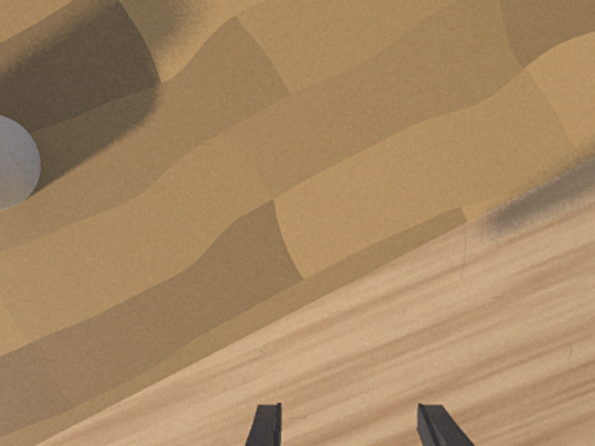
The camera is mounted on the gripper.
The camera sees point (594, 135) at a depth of 6.2 inches.
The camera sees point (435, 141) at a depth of 6.2 inches.
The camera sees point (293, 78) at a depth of 6.0 inches.
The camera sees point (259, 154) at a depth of 6.2 inches.
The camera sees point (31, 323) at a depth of 6.4 inches.
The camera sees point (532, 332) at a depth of 6.5 inches.
